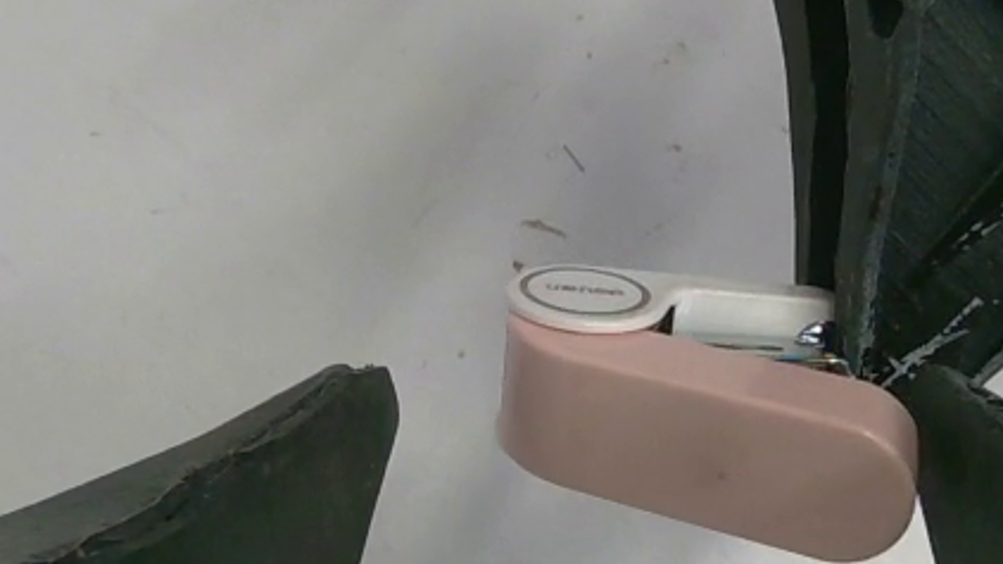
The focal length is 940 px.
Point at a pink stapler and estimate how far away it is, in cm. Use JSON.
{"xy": [702, 403], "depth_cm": 12.8}
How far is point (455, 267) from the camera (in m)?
0.309
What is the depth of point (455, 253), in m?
0.311
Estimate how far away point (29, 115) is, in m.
0.305
